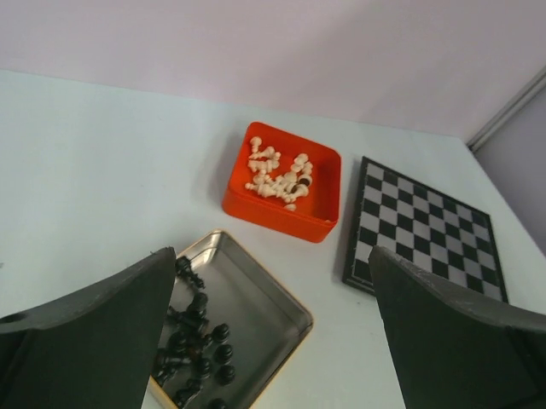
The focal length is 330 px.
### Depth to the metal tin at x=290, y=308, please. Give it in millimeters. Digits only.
438

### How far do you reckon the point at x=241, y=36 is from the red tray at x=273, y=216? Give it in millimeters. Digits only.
332

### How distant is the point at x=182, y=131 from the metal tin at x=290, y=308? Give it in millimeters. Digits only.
373

